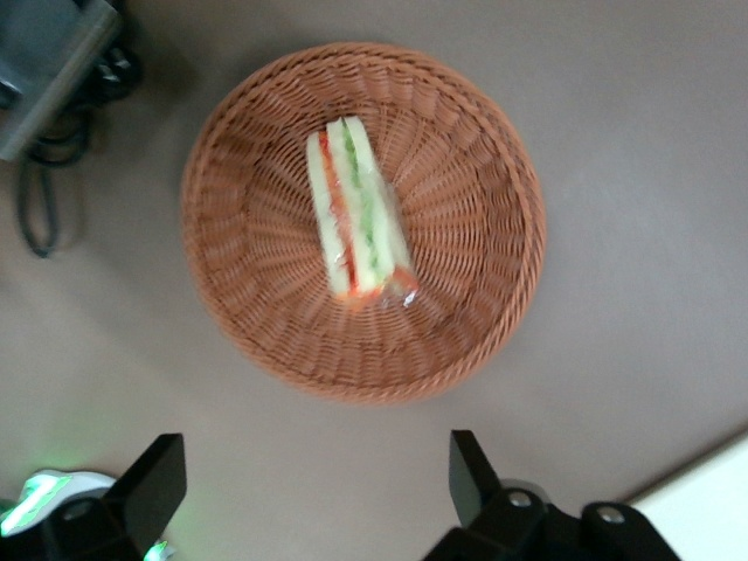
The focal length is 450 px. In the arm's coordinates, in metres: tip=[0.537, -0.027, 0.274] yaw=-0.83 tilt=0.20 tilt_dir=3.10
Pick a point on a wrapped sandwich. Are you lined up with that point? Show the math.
Wrapped sandwich: pixel (357, 210)
Going straight down, the gripper lands at: (403, 254)
Offset right in the picture ≈ -0.024 m
Offset up in the picture ≈ 0.055 m
Picture right, in the arm's axes = (cos(yaw), sin(yaw)) = (cos(-0.83), sin(-0.83)) = (0.675, -0.738)
Picture up, in the arm's axes = (-sin(yaw), cos(yaw)) = (0.738, 0.675)
Move = offset right * picture right + offset up * picture up = -0.024 * (0.675, -0.738) + 0.055 * (0.738, 0.675) = (0.024, 0.055) m
New position = tip + move = (0.537, -0.027) + (0.024, 0.055) = (0.561, 0.028) m
Length of the move = sqrt(0.024^2 + 0.055^2) = 0.060 m
Lined up (within 0.02 m)? 0.060 >= 0.02, so no
